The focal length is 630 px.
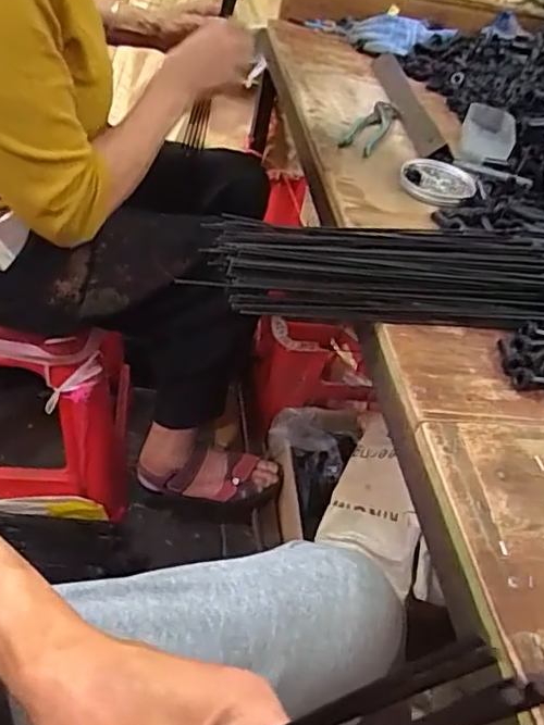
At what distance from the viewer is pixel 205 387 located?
1.38m

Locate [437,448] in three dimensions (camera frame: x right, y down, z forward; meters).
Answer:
(0.121, 0.064, 0.467)

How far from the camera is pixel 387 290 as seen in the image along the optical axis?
0.58 m

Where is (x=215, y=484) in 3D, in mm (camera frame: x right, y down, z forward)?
(-93, 202, 1031)

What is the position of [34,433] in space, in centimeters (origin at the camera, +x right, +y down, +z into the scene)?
(-49.7, 14.9, 129.3)

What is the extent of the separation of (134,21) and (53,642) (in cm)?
88.9

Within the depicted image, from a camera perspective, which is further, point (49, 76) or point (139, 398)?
point (139, 398)

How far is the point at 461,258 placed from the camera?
60.9 cm

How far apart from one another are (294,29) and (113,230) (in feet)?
1.77

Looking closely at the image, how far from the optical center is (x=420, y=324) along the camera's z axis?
565mm

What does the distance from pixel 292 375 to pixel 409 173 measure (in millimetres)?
401

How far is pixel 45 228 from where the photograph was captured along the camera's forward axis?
0.70 m

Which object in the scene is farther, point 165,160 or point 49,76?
point 165,160

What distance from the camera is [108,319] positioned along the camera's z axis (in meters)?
0.89

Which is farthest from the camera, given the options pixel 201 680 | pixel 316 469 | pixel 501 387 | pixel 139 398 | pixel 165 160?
pixel 139 398

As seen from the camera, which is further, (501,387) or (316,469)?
(316,469)

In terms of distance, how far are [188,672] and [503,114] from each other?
856 millimetres

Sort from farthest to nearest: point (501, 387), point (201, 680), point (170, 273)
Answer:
point (170, 273) → point (501, 387) → point (201, 680)

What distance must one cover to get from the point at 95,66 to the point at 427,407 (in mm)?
508

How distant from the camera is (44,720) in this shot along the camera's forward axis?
211 millimetres

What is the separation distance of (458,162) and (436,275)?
0.850ft

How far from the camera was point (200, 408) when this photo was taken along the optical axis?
140.4cm

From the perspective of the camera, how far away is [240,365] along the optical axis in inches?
52.13
